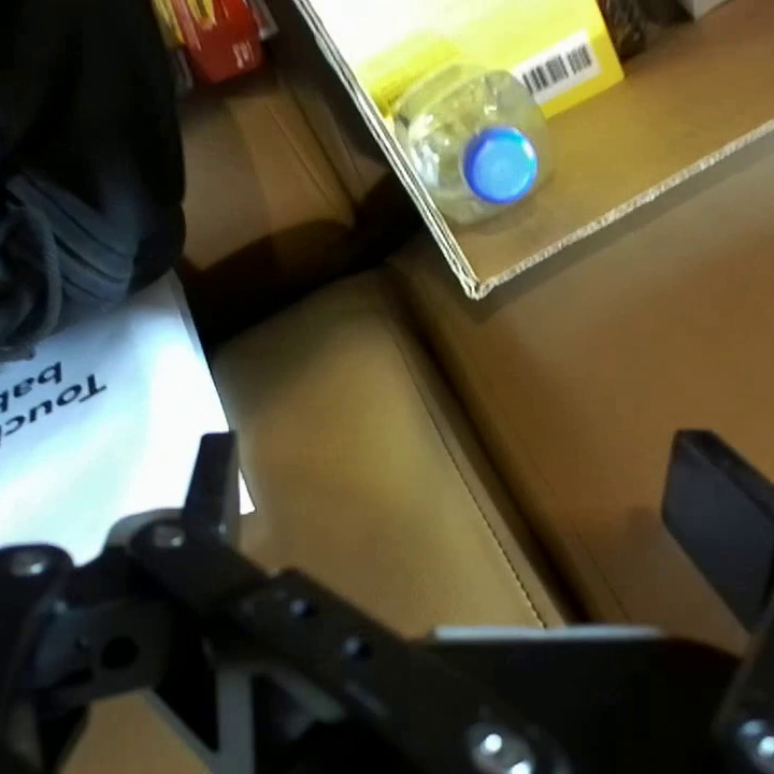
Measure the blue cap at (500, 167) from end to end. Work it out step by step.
True span ≈ 3.8 cm
Edges: (500, 126), (500, 203)
Span in the image = 203 - 126 = 77 px
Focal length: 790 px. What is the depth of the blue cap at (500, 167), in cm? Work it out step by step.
Distance = focal length · true span / span in the image = 790 · 3.8 / 77 = 39.0 cm
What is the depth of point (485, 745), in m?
0.070
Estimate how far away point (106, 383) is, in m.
0.425
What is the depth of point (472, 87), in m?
0.411
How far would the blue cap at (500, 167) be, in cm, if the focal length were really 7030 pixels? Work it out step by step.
Distance = focal length · true span / span in the image = 7030 · 3.8 / 77 = 346.9 cm
